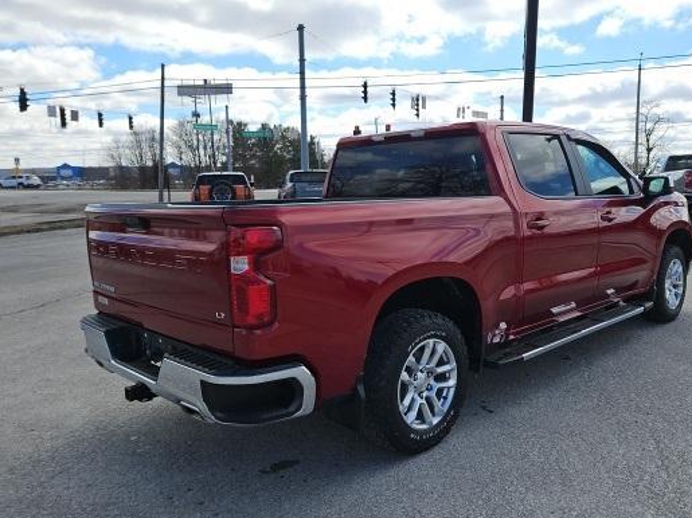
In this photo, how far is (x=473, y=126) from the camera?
13.8ft

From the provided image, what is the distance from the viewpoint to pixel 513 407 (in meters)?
4.23

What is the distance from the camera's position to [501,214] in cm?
396

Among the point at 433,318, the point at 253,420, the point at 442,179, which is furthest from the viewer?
the point at 442,179

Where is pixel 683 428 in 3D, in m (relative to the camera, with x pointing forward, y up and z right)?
(3.76, -1.03, 2.05)

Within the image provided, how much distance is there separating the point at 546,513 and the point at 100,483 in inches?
90.1

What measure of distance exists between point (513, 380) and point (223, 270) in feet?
9.23

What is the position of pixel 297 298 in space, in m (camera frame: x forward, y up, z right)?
(2.90, -0.18, -0.22)

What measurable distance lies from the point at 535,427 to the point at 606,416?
0.51 metres

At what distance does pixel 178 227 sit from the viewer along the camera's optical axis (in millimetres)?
3093

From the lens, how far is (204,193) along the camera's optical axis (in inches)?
808

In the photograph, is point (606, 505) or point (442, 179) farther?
point (442, 179)

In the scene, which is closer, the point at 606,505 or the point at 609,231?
the point at 606,505

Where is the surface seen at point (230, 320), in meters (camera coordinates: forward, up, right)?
(2.86, -0.28, -0.52)

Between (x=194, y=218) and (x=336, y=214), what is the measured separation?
2.20 feet

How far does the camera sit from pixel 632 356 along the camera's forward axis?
524 cm

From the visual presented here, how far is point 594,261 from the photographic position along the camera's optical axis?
4.87 metres

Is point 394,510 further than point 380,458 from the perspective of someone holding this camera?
No

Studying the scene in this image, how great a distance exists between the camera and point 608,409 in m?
4.10

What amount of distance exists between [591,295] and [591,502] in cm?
228

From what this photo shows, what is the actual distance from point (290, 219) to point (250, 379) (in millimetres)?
729

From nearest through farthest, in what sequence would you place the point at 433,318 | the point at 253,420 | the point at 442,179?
the point at 253,420 → the point at 433,318 → the point at 442,179

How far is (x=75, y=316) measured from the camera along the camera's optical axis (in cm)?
738
